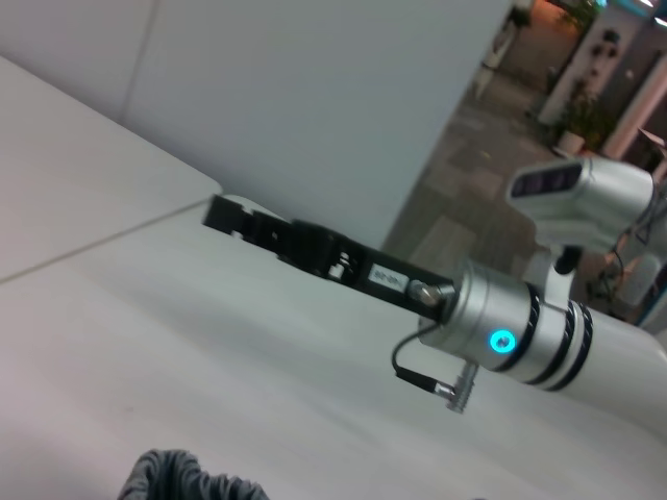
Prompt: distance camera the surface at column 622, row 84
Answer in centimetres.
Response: 475.3 centimetres or so.

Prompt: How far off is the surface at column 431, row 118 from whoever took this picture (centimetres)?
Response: 69.8 centimetres.

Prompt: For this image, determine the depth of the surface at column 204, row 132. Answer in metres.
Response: 0.796 metres.

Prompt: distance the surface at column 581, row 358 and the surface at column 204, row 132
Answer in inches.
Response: Close to 22.2 inches.

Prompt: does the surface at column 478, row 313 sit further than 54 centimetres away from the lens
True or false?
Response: False

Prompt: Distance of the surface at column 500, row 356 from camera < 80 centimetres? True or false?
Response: True

